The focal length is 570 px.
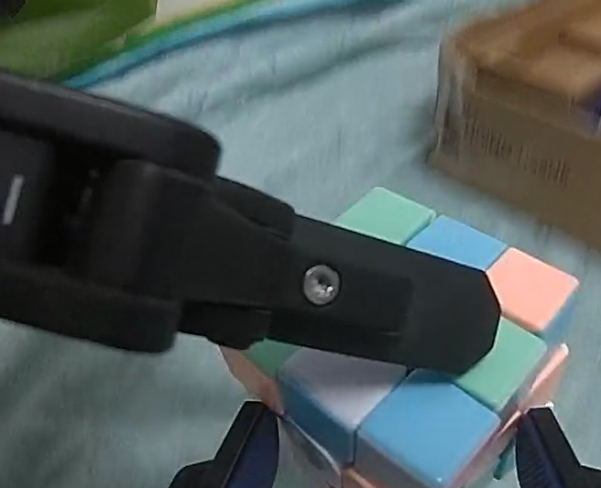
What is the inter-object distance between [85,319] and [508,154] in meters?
0.24

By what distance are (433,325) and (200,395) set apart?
0.15m

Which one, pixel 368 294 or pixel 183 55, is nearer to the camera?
pixel 368 294

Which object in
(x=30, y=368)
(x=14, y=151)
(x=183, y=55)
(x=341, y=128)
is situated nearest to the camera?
(x=14, y=151)

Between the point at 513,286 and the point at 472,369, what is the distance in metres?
0.02

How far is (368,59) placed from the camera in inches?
17.50

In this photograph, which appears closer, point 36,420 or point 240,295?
point 240,295

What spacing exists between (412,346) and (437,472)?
2.2 cm

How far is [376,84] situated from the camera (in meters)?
0.41

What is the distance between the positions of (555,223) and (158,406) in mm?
204

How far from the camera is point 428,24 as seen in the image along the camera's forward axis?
47.9cm

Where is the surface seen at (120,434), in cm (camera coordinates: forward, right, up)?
(20.7, -7.4, -7.4)

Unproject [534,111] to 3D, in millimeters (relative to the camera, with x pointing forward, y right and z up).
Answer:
(236, 105, 62)

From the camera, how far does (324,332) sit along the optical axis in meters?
0.08

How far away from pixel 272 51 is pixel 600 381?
35.5cm

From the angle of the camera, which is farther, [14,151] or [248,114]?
[248,114]

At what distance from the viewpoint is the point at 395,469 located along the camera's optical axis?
92mm

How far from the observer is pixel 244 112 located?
0.41 meters

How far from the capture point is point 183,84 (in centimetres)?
42.1

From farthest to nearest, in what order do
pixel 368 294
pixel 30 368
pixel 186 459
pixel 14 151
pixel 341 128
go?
pixel 341 128
pixel 30 368
pixel 186 459
pixel 368 294
pixel 14 151

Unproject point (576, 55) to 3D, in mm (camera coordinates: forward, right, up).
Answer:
(339, 185, 133)

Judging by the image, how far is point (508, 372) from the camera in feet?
0.32

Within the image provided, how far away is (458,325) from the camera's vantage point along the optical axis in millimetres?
91
